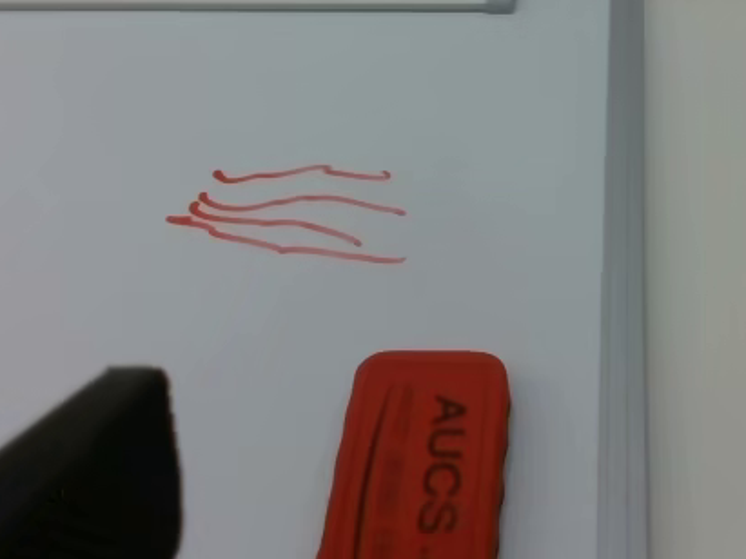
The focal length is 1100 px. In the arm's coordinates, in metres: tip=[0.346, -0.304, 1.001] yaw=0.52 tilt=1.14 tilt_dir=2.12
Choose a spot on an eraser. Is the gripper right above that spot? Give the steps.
Eraser: pixel (416, 463)
Spot straight below the gripper: below the image
Gap right in the image ≈ -0.049 m
Gap up in the image ≈ 0.117 m
Image right, in the arm's axes = (cos(yaw), sin(yaw)) = (cos(0.52), sin(0.52)) = (0.868, 0.497)
Image up, in the arm's axes = (-sin(yaw), cos(yaw)) = (-0.497, 0.868)
Move = gap right * image right + gap up * image up = -0.049 * (0.868, 0.497) + 0.117 * (-0.497, 0.868) = (-0.101, 0.077) m
New position = tip + move = (0.346, -0.304) + (-0.101, 0.077) = (0.245, -0.227) m
Distance to move = sqrt((-0.101)^2 + 0.077^2) = 0.127 m
Lined up (within 0.02 m)? 0.127 >= 0.02, so no
